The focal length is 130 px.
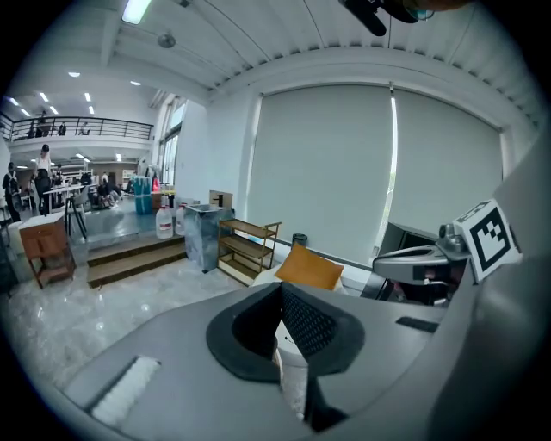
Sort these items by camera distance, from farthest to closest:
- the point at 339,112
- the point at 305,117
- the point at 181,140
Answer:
the point at 181,140, the point at 305,117, the point at 339,112

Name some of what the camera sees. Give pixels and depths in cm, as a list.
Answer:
- orange cushion (309, 270): 112.7 cm
- wooden shelf (245, 247): 141.8 cm

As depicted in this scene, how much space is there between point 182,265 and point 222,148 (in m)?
1.762

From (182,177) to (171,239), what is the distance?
4.839 ft

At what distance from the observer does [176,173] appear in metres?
2.589

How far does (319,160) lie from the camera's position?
1332mm

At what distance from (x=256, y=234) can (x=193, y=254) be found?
39.61 inches

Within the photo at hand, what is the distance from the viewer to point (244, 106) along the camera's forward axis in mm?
1444

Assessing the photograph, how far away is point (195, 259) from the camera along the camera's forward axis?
1525 mm

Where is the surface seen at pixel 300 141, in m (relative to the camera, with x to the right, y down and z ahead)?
(0.274, -0.930, 1.390)

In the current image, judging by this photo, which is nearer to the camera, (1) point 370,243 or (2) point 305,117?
(1) point 370,243

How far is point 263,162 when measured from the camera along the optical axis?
5.469ft

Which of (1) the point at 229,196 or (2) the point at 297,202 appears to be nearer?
(2) the point at 297,202

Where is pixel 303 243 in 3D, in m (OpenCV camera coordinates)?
(0.283, 0.253, 1.395)

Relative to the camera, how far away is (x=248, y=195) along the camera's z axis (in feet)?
6.110

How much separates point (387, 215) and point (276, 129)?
5.426 ft

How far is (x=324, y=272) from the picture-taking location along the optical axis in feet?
3.558

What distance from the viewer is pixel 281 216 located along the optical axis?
165.9 cm
